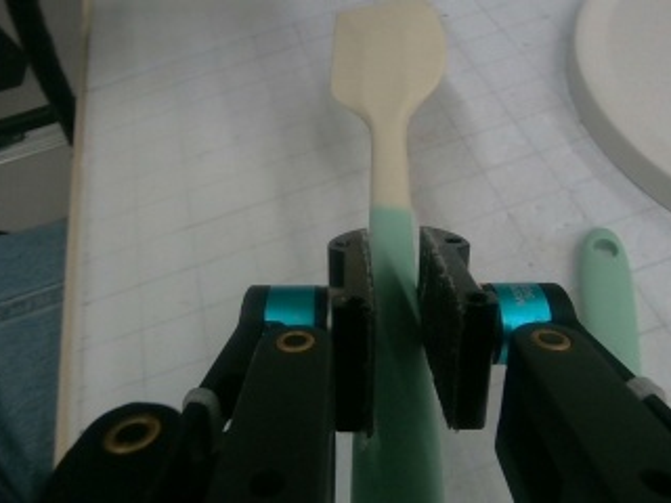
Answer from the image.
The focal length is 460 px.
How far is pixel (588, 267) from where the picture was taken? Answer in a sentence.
Pixel (588, 267) has a depth from the camera of 5.7 in.
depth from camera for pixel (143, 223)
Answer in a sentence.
In this image, the depth of pixel (143, 223) is roughly 7.8 in.
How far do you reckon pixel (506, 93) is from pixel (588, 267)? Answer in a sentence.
Pixel (588, 267) lies at a distance from pixel (506, 93) of about 3.6 in.
